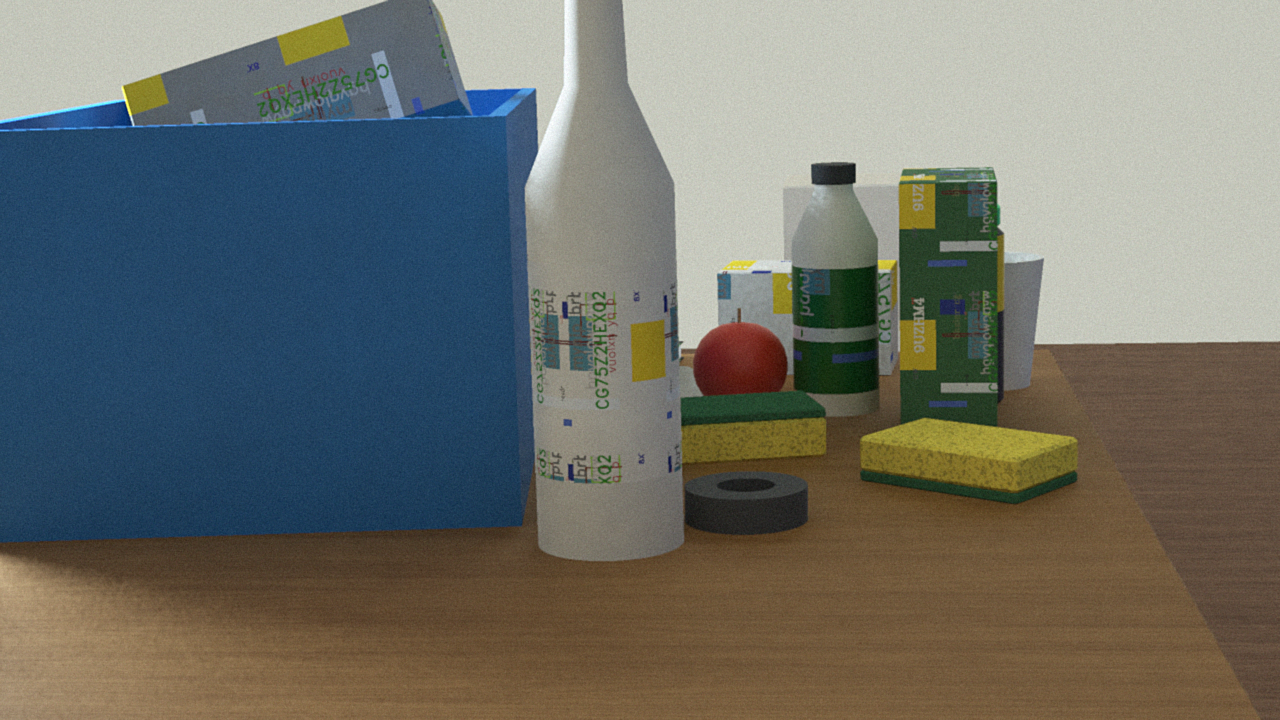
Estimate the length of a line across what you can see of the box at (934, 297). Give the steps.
True size ≈ 5.8 cm
Endpoints: (899, 297), (996, 297)
Size in pixels = 996 - 899 = 97 px
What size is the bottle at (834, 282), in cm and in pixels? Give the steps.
True size ≈ 17.0 cm
Endpoints: (833, 162), (837, 416)
Size in pixels = sqrt((837 - 833)^2 + (416 - 162)^2) = 254 px
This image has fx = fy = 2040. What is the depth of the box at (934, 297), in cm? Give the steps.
Depth = focal length * true size / size in pixels = 2040 * 5.8 / 97 = 122.0 cm
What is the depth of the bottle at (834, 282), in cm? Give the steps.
Depth = focal length * true size / size in pixels = 2040 * 17.0 / 254 = 136.5 cm
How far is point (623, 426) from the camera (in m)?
1.018
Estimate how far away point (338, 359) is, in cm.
108.4
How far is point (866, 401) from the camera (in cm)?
137.7
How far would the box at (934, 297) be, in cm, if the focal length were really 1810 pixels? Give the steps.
Depth = focal length * true size / size in pixels = 1810 * 5.8 / 97 = 108.2 cm
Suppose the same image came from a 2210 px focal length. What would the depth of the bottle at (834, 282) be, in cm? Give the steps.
Depth = focal length * true size / size in pixels = 2210 * 17.0 / 254 = 147.9 cm
